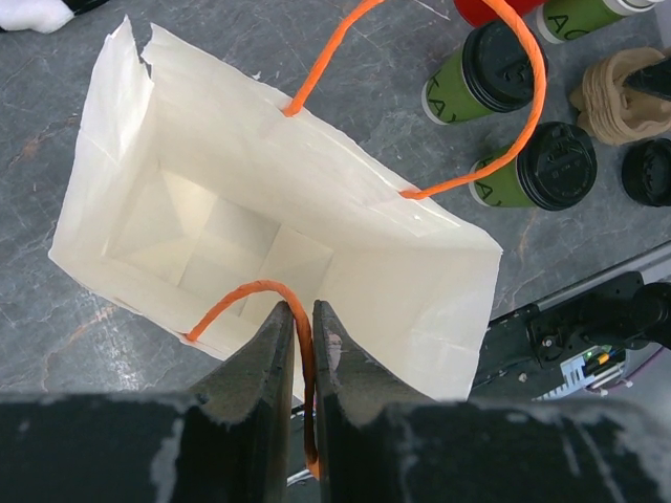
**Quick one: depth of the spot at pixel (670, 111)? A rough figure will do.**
54 centimetres

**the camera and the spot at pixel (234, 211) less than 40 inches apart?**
yes

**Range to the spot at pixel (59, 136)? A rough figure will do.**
41 centimetres

